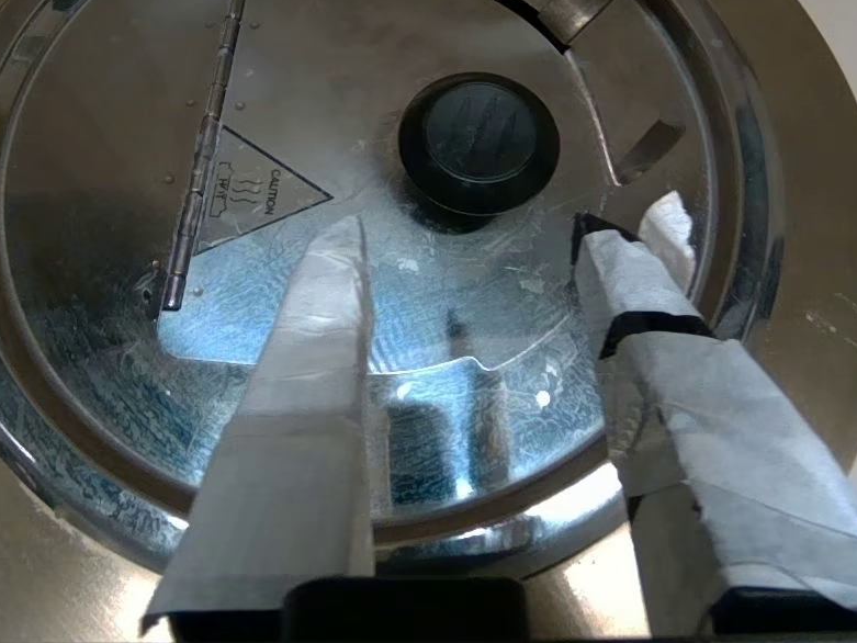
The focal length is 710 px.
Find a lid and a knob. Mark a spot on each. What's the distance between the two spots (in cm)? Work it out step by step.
Lid: at (96, 147), depth ≈ 19.8 cm
Knob: at (480, 140), depth ≈ 19.5 cm
Difference across the image ≈ 10.8 cm
Depth difference = 19.8 − 19.5 = 0.3 cm
Distance = √(difference across the image² + depth difference²) = √(10.8² + 0.3²) = 10.8 cm
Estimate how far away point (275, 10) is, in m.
0.223
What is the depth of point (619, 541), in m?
0.168
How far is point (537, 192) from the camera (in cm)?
19.4
